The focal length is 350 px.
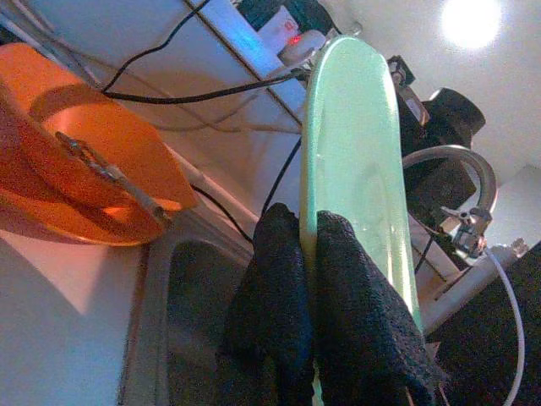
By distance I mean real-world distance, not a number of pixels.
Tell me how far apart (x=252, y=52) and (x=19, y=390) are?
0.414 metres

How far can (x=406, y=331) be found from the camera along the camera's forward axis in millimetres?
61

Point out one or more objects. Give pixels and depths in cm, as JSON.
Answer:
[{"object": "faucet", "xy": [488, 180], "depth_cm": 41.4}, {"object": "green plate", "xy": [355, 170], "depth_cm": 18.3}]

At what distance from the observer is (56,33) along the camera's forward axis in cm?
39.8

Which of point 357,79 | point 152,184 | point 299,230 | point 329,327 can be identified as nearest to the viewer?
point 329,327

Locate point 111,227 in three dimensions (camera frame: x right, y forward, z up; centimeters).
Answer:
(-13.8, 29.1, -2.0)

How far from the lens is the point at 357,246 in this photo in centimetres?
7.6

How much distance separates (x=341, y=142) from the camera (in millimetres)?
174

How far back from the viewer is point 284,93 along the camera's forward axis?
1.572 feet

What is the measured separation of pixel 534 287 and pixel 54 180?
0.678 m

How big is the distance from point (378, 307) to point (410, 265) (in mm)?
166

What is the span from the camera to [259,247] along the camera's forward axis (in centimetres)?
7.9

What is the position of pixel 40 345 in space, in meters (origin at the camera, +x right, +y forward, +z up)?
(-0.121, 0.178, -0.074)

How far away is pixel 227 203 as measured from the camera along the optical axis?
1.808ft

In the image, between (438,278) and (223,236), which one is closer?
(223,236)

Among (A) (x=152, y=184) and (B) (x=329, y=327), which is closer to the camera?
(B) (x=329, y=327)

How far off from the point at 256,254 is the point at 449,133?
2.484 feet

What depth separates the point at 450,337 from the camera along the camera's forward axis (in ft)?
1.971
